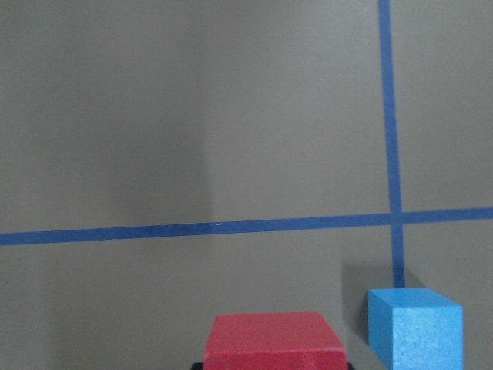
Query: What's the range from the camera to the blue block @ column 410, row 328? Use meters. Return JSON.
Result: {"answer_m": 0.245}
